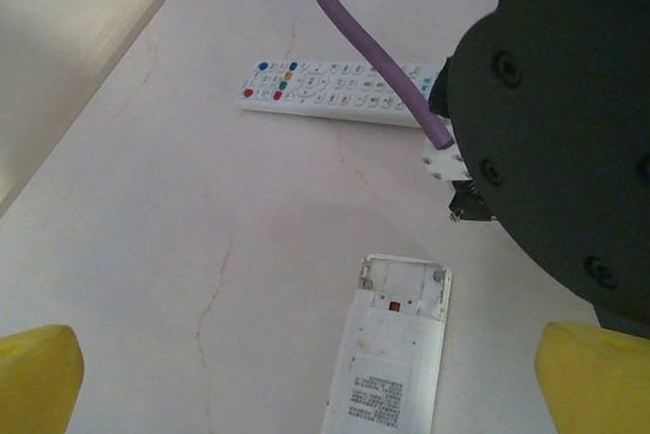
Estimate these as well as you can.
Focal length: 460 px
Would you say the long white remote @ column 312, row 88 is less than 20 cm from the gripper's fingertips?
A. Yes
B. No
B
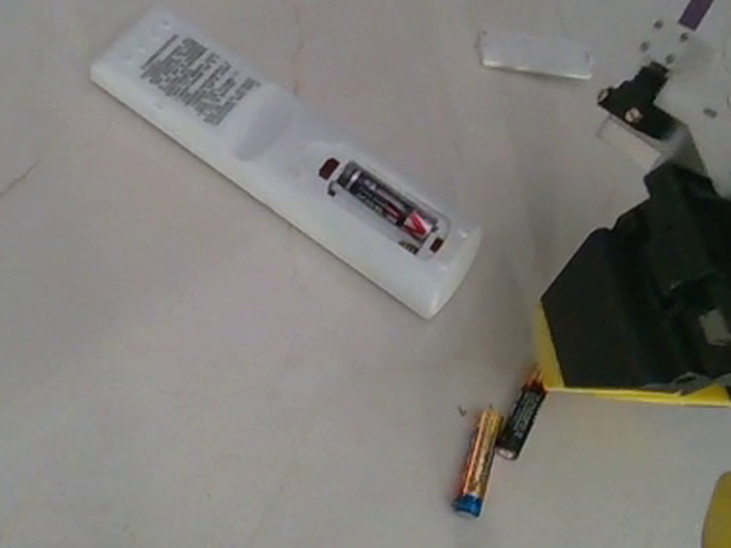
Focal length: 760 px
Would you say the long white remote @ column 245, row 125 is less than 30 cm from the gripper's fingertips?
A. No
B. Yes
B
